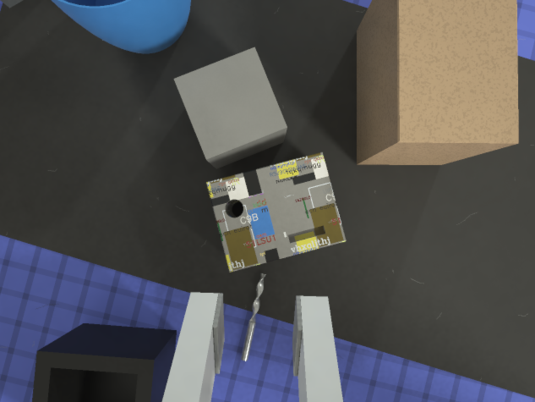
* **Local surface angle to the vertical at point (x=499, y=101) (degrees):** 90
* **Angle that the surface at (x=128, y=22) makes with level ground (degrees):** 88
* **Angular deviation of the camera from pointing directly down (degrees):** 2
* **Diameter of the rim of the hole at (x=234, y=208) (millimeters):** 11
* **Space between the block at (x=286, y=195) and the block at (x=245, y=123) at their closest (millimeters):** 13
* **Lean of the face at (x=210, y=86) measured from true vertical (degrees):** 90
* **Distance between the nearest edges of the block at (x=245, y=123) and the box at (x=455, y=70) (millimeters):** 55
